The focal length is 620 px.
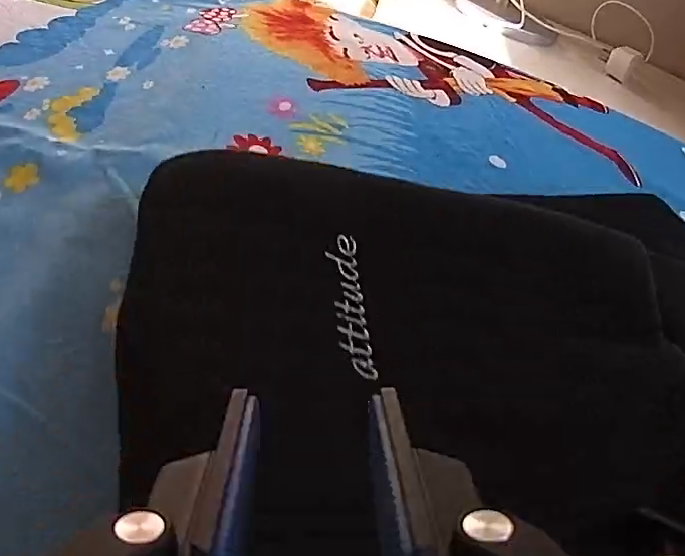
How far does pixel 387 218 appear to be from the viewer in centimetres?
23.3

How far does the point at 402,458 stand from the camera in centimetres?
9.5

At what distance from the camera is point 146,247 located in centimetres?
19.8

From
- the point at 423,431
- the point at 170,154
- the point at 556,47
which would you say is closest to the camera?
the point at 423,431

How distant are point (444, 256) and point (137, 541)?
0.573ft

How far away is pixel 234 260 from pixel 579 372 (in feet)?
0.407

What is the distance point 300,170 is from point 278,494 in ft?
0.414

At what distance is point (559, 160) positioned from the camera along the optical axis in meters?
0.410

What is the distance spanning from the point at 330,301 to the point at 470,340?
4.9cm

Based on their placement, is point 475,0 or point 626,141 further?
point 475,0

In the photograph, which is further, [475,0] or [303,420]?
[475,0]

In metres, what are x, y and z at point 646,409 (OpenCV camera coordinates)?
(0.106, 0.046, 0.194)

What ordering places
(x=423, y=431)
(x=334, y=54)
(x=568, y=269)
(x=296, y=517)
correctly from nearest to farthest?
1. (x=296, y=517)
2. (x=423, y=431)
3. (x=568, y=269)
4. (x=334, y=54)

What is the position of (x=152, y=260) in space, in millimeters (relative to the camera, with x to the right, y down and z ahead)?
(-62, -6, 194)

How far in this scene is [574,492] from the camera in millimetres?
168

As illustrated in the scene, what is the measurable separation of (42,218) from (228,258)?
0.106 meters

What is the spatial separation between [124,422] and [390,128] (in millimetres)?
264

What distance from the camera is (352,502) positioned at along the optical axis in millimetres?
160

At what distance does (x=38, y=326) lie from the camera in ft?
0.675

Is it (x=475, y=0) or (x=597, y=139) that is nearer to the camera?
(x=597, y=139)

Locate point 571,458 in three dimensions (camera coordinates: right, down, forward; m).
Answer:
(0.071, 0.056, 0.177)

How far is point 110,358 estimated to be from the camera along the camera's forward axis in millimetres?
204

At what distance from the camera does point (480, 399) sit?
187 mm
